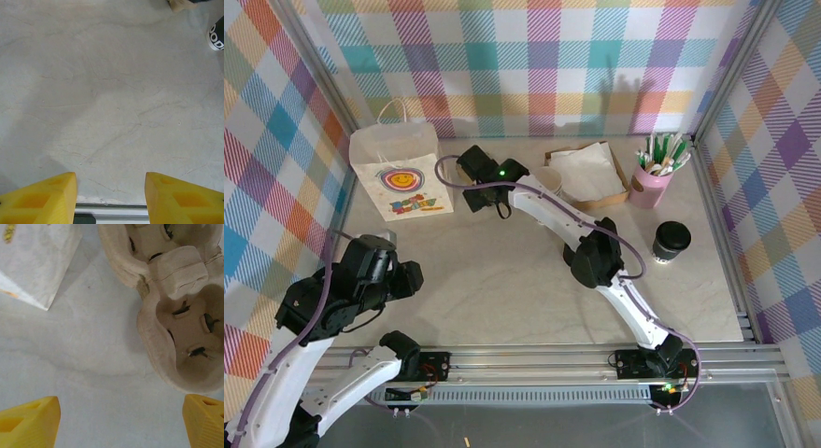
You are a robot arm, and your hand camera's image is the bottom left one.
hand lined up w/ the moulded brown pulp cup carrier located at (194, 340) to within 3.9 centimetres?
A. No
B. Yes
A
